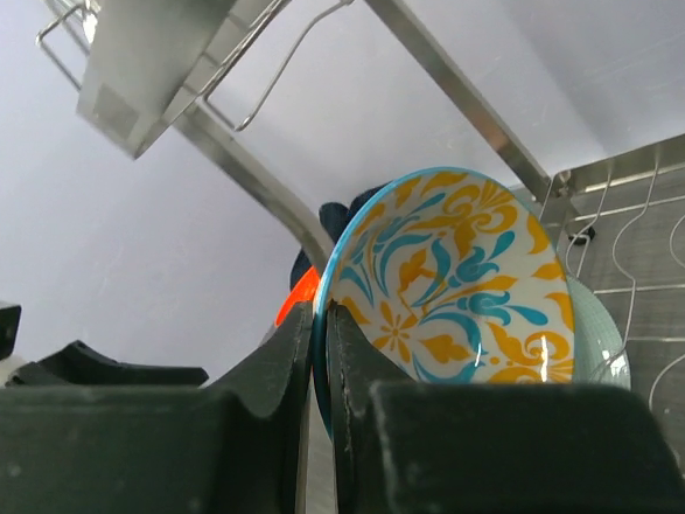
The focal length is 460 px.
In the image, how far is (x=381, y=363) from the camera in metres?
0.09

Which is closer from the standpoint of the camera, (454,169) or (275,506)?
(275,506)

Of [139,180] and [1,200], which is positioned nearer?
[1,200]

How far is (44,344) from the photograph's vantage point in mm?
721

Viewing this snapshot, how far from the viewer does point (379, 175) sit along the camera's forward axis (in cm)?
76.3

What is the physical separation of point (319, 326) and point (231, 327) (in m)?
0.80

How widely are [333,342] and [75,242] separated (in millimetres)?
793

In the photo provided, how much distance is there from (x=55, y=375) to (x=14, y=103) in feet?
2.00

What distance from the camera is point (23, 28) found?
2.453 ft

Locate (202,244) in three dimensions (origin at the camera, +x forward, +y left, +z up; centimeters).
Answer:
(87.4, 27.0, 2.4)

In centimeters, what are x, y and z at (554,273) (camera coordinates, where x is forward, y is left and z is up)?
(19.0, -8.7, -0.7)

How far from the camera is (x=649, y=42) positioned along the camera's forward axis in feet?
1.35

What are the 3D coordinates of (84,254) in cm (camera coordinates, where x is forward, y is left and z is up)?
(76.5, 44.1, 0.5)

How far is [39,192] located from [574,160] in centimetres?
80.0

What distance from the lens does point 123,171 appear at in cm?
81.0

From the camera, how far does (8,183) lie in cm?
71.5

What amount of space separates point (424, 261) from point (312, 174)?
701mm

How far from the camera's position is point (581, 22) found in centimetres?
42.8

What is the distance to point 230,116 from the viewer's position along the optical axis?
85.3 centimetres

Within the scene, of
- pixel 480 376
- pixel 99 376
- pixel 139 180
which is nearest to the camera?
pixel 480 376

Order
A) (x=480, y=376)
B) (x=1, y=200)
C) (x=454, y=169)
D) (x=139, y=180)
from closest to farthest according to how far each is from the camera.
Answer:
(x=454, y=169), (x=480, y=376), (x=1, y=200), (x=139, y=180)

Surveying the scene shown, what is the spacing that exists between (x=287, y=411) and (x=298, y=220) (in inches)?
7.87

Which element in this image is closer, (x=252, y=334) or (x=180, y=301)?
(x=180, y=301)
